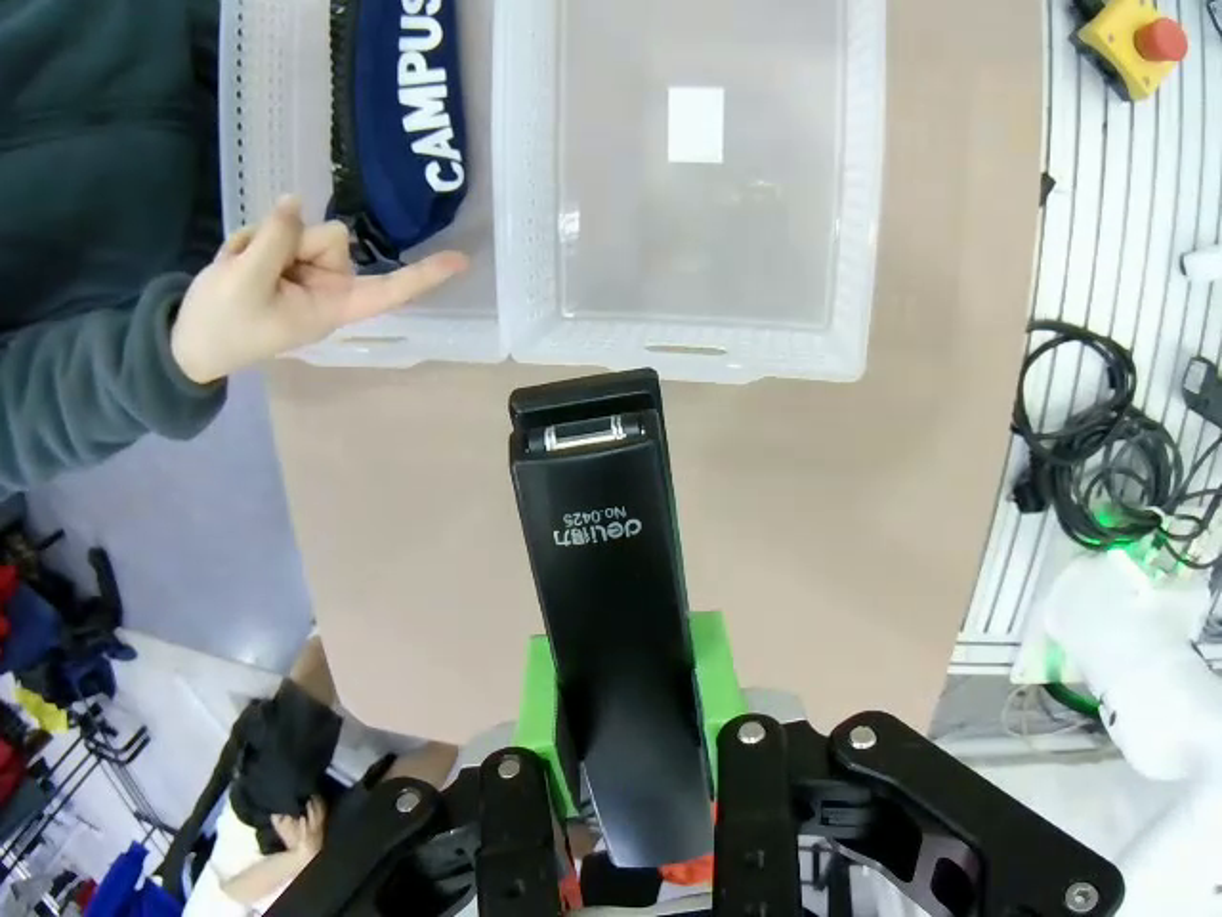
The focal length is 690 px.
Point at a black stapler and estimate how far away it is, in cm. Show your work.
Position in the image: (606, 595)
Endpoints: (547, 631), (687, 613)
Size in pixels = sqrt((687 - 547)^2 + (631 - 613)^2) = 141 px
Physical size ≈ 2.8 cm
Depth = focal length * physical size / size in pixels = 690 * 2.8 / 141 = 13.7 cm
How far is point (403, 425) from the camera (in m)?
0.516
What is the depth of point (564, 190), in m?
0.443
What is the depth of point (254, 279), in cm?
31.1
